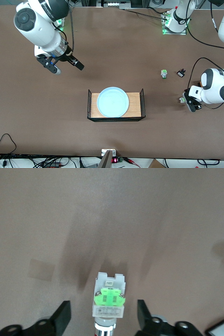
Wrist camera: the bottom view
the point at <83, 299> or the point at <149, 315> farther away = The point at <83, 299>.
closer one (the button located at <103, 313>, the point at <161, 206>) = The button located at <103, 313>.
Distance (the point at <161, 206>, the button located at <103, 313>) = 158mm.
distance from camera to the point at <98, 174> = 170mm.
the point at <83, 299> to the point at <149, 315> straight line = 96mm.
range to the point at <169, 273> = 197mm.
